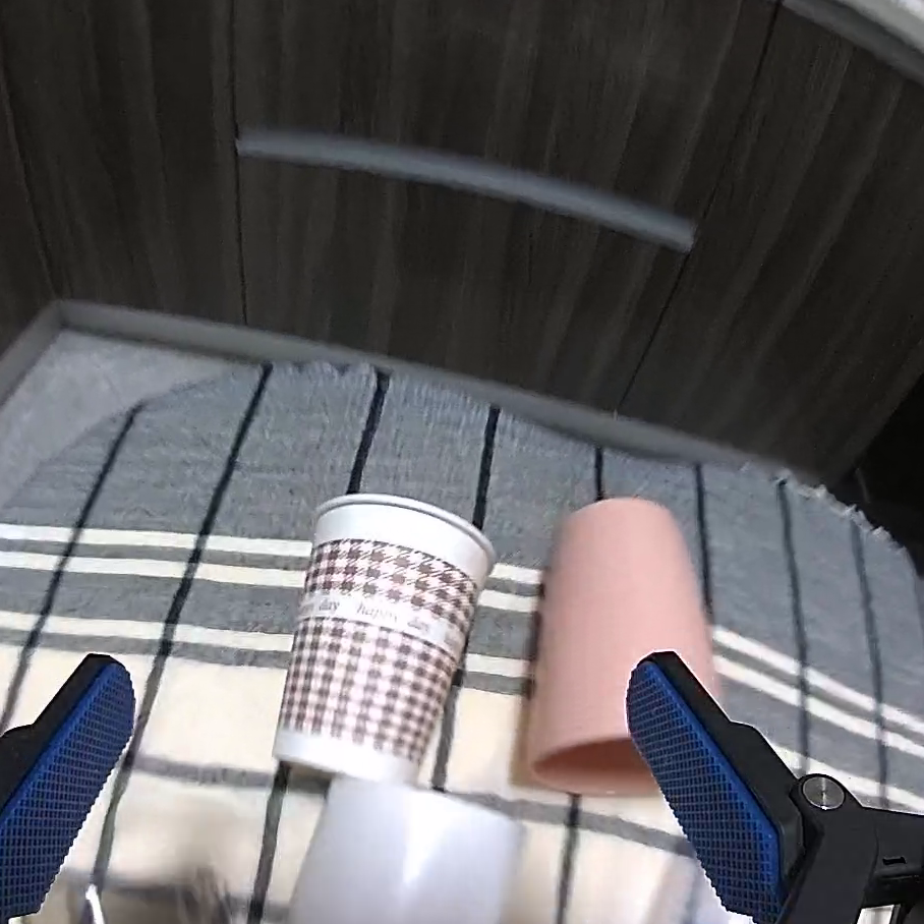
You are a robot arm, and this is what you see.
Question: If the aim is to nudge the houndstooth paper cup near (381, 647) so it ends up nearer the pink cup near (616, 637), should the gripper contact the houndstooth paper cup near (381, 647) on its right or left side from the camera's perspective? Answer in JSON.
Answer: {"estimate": "left"}

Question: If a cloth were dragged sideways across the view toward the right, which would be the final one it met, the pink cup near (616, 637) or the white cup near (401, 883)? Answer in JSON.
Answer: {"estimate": "the pink cup"}

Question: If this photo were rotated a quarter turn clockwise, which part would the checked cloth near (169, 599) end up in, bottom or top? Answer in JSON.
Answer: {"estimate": "top"}

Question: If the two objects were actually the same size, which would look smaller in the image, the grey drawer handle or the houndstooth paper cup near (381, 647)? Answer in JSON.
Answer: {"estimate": "the grey drawer handle"}

